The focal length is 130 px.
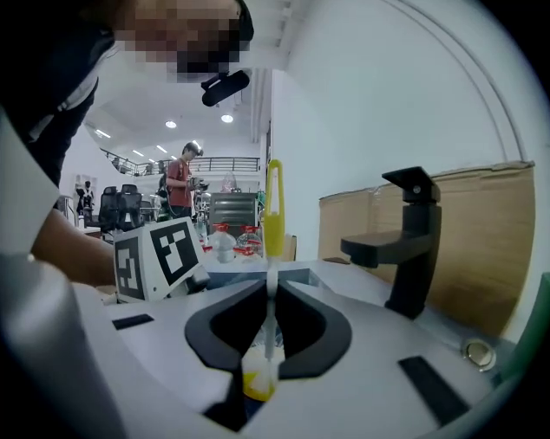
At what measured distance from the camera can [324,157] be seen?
0.541 meters

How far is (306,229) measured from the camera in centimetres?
75.5

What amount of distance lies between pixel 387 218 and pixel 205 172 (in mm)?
6681

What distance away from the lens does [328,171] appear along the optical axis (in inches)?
20.23

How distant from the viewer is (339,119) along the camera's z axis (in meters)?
0.397

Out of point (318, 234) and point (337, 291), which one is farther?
point (318, 234)

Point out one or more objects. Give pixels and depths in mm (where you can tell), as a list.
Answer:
- standing person (181, 184): 1234 mm
- brush (273, 205)
- black faucet (409, 240)

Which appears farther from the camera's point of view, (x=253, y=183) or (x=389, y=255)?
(x=253, y=183)

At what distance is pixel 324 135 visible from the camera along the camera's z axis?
52.1cm

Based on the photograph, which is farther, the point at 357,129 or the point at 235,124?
the point at 235,124

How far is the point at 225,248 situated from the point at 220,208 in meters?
0.433

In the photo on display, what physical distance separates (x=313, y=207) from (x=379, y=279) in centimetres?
48.3

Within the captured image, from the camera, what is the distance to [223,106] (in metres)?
3.785

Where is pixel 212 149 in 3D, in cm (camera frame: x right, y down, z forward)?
(-293.3, -326.7, 529.1)

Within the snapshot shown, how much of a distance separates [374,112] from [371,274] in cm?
42.2

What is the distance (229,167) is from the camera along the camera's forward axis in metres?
5.679

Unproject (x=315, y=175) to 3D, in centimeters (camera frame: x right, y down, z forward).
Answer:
(20.8, -22.8, 63.7)

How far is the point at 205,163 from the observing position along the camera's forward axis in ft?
17.805
